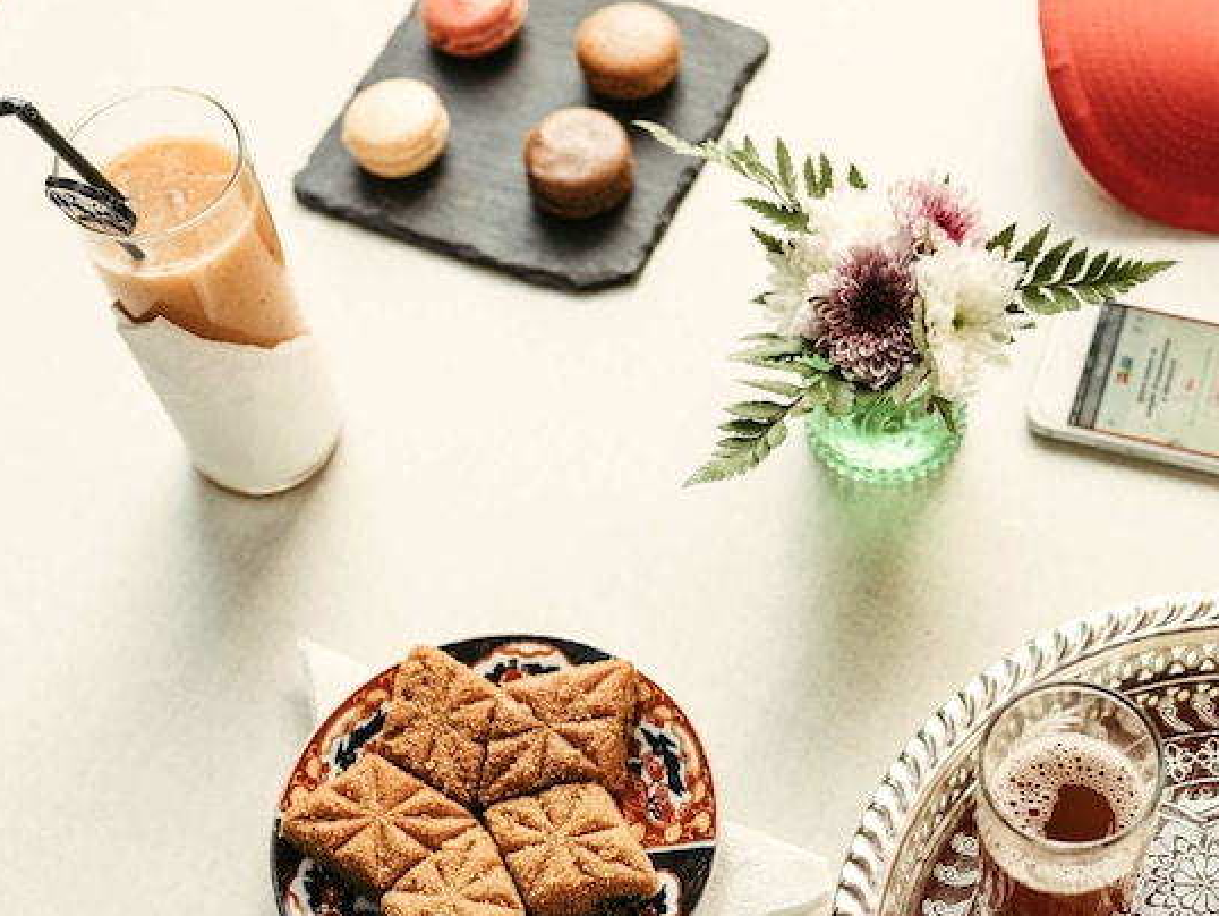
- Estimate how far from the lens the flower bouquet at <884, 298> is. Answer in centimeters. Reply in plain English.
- The distance between the lens and the flower bouquet at <884, 298> is 101.7 cm.
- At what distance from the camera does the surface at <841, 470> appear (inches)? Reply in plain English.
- From where the picture was taken, the surface at <841, 470> is about 43.9 in away.
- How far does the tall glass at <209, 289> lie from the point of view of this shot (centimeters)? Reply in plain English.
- The camera is separated from the tall glass at <209, 289> by 102.6 cm.
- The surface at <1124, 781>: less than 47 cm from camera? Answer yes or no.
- No.
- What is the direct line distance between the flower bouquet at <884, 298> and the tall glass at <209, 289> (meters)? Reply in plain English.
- The 3D distance between the flower bouquet at <884, 298> and the tall glass at <209, 289> comes to 0.235 m.
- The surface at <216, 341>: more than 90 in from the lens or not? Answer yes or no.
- No.
